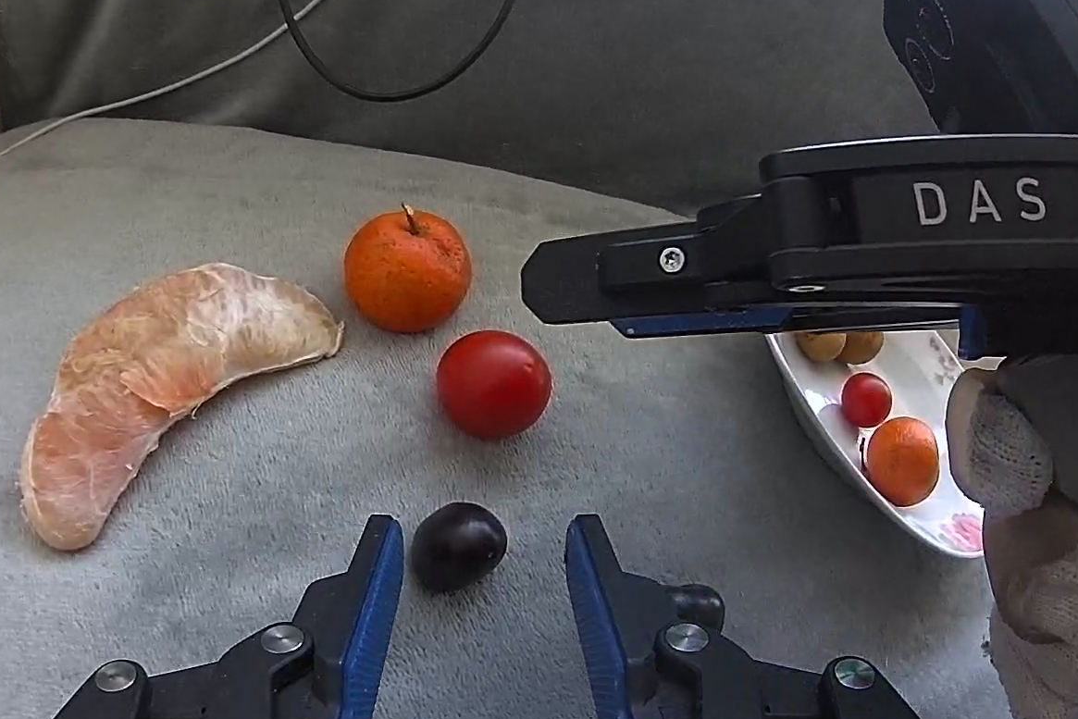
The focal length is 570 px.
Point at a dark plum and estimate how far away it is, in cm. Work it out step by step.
Location: (459, 545)
Opposite edges: (433, 512), (478, 580)
Span in the image = sqrt((478 - 433)^2 + (580 - 512)^2) = 82 px
Actual span: about 2.0 cm
Depth = focal length * actual span / span in the image = 570 * 2.0 / 82 = 13.9 cm
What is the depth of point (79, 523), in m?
0.11
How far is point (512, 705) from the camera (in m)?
0.12
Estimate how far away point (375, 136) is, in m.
0.27
